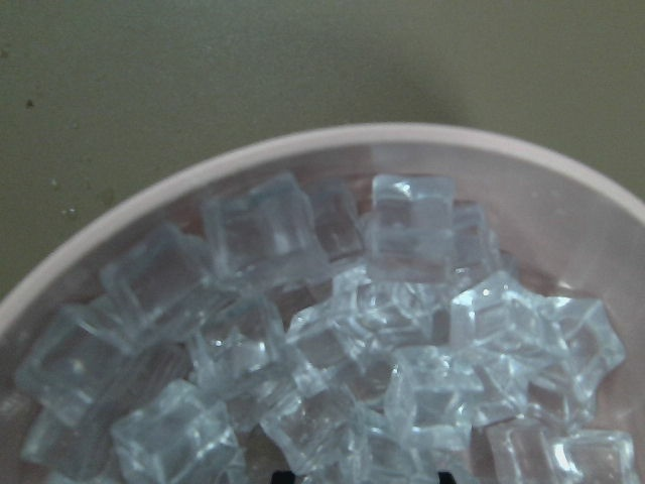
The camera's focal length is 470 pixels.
Question: the camera and the ice @ (383, 334) less than 300 millimetres apart? Return a boolean.
Answer: true

Question: Report the depth value at pixel (248, 303).
Answer: 128 millimetres

Question: the camera and pixel (449, 127) less than 430 millimetres apart? Return a boolean.
Answer: true

Question: How far does pixel (367, 321) lie from the point of view of this shot?
Answer: 137 millimetres

Question: what's the real distance the ice @ (383, 334) to pixel (318, 374)
Answer: 24 millimetres

Question: What's the distance to pixel (544, 267) from the camera position?
Answer: 135 millimetres

Question: What's the distance to pixel (240, 22) from the camera position?
Answer: 171 millimetres

Question: I'd like the distance from the camera to pixel (168, 162).
Answer: 175 millimetres

